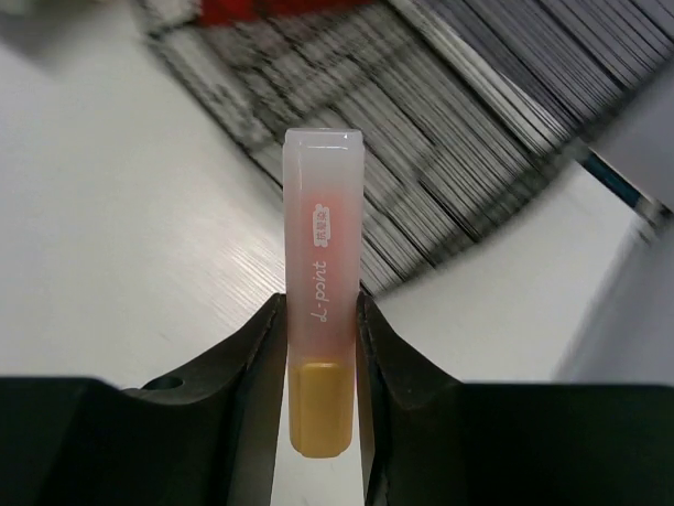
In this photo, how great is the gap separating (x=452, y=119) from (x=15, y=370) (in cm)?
53.8

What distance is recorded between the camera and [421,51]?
0.57 m

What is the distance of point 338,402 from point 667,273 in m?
0.58

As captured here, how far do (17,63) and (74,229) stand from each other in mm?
204

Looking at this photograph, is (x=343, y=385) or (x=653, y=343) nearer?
(x=343, y=385)

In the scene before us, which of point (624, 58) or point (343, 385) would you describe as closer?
point (343, 385)

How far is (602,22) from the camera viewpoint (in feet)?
1.59

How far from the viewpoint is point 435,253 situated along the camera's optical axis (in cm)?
48.6

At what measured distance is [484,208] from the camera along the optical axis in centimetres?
51.7

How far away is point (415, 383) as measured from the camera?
7.6 centimetres

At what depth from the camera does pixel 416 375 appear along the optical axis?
0.263ft

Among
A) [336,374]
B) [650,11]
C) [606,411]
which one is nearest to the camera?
[606,411]

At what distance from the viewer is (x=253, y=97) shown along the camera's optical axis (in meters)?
0.50

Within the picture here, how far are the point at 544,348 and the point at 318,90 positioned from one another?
15.68 inches

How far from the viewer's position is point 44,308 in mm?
397

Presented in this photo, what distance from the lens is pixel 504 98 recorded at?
0.58 m

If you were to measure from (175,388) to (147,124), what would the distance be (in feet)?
1.54

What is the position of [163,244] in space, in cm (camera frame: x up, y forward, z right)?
(0.9, 43.4, -17.4)

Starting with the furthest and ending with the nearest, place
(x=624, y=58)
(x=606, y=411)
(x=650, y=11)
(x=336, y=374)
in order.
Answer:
(x=624, y=58) → (x=650, y=11) → (x=336, y=374) → (x=606, y=411)

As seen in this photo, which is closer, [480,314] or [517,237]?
[480,314]

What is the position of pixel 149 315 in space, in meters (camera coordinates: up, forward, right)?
(-0.060, 0.411, -0.179)

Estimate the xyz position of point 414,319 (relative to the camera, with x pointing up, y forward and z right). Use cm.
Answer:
(-7.1, 45.9, 8.3)

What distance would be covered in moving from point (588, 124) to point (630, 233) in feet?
0.50
